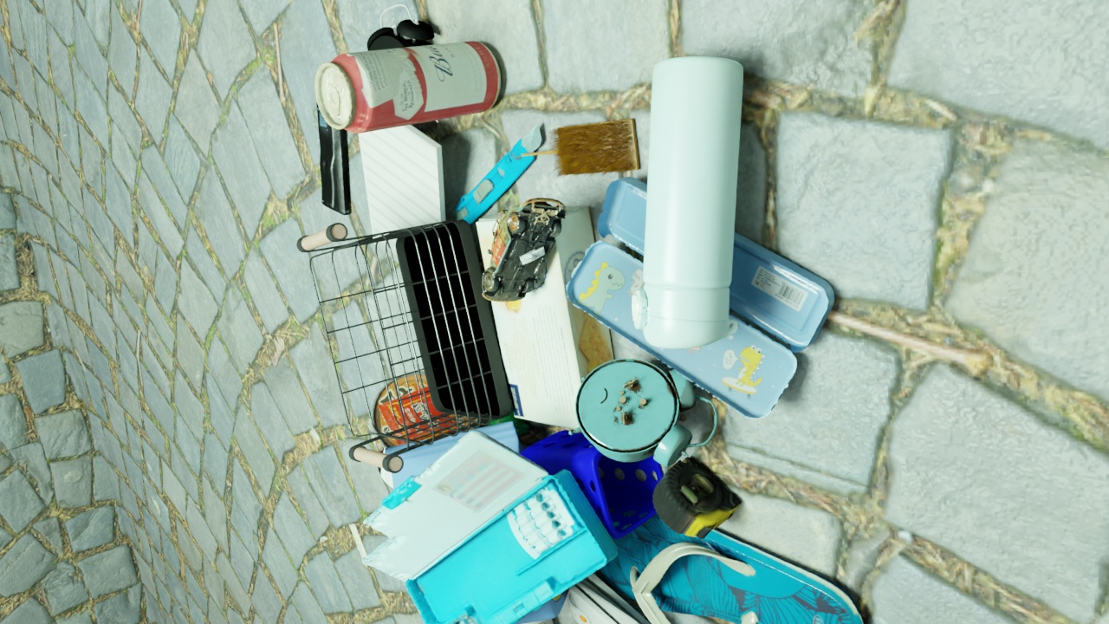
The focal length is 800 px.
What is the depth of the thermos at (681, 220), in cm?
58.5
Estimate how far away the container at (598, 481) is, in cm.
77.6
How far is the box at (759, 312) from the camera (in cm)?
64.7
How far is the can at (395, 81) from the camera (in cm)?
71.9
